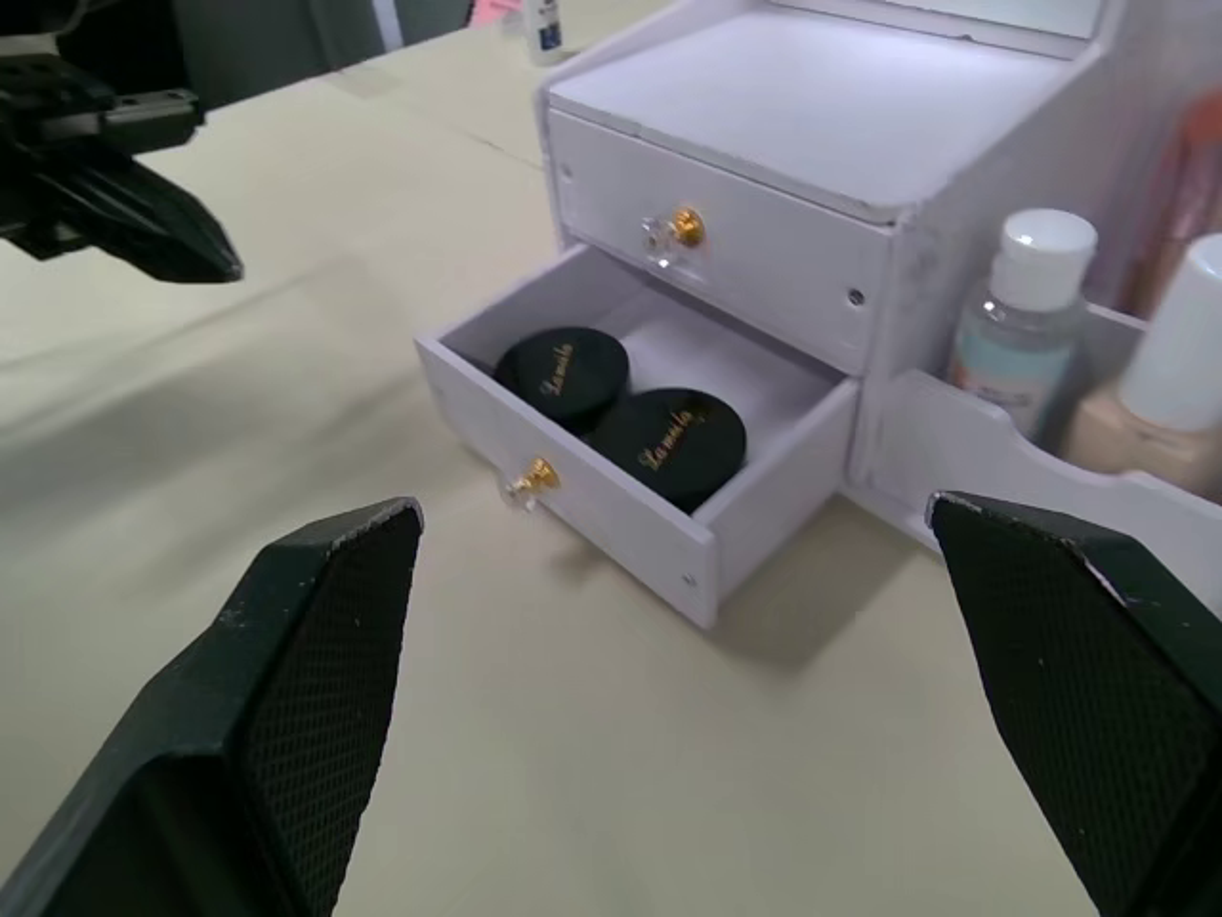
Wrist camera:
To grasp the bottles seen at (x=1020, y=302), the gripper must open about 2.9 cm.
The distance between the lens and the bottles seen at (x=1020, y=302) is 21.2 cm.
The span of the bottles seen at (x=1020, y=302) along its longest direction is 5.6 cm.
